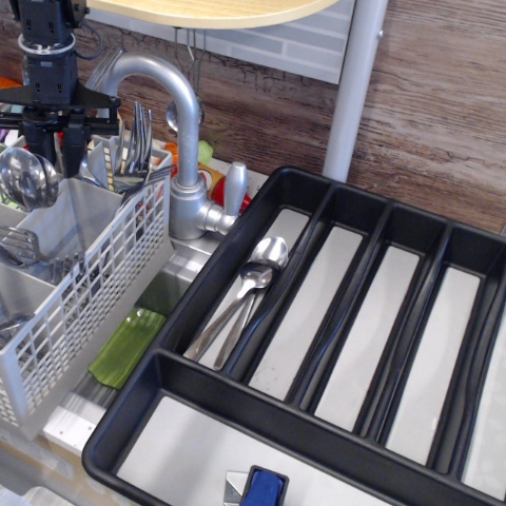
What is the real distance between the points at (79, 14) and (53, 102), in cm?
6.8
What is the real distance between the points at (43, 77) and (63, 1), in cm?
5.7
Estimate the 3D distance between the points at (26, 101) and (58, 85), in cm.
3.0
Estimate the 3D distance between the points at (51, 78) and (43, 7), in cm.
5.3
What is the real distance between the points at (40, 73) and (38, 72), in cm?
0.2
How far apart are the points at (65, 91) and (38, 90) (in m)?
0.02
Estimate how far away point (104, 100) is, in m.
0.50
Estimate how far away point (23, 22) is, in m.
0.45
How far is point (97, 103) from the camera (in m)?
0.49
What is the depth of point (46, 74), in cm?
47.4
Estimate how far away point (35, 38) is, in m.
0.46
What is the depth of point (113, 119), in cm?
50.9
